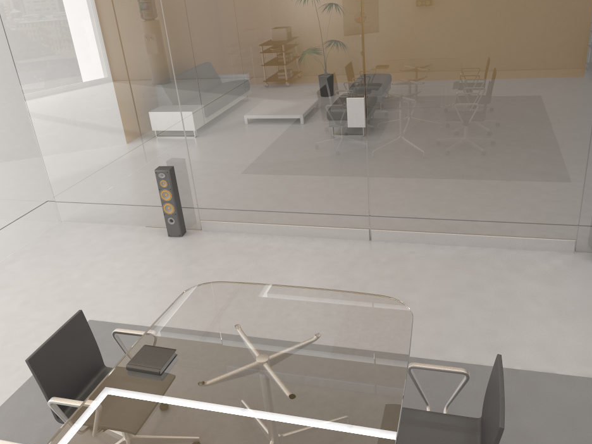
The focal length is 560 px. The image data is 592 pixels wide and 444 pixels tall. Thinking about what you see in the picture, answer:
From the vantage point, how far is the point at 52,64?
209 inches

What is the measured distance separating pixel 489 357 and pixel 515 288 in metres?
0.88

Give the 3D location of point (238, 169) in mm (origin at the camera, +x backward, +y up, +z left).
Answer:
(-5224, 486, 532)

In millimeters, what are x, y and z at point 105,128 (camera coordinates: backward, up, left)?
(-5468, 912, 1851)

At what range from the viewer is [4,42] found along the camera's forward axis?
5.34 meters

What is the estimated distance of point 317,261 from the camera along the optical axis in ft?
16.0

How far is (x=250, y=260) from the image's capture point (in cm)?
501

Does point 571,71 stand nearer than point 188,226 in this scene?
Yes

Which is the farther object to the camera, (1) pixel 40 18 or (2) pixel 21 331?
(1) pixel 40 18

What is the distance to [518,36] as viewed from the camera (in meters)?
4.05

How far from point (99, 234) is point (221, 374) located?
12.0 ft

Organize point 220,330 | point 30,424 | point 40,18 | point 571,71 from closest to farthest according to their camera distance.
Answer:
1. point 220,330
2. point 30,424
3. point 571,71
4. point 40,18

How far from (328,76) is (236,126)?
97 cm

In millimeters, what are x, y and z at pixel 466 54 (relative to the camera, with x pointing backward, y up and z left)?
(-4211, 1268, -1287)

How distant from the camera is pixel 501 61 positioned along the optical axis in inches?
164

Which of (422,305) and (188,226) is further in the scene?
(188,226)

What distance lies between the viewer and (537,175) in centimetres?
445

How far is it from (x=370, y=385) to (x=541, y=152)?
9.22ft

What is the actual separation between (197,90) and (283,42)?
0.92m

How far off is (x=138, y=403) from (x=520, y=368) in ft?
7.58

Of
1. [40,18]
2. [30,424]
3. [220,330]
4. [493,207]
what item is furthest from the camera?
[40,18]

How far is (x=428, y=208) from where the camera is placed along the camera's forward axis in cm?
484

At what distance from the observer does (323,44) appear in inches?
177
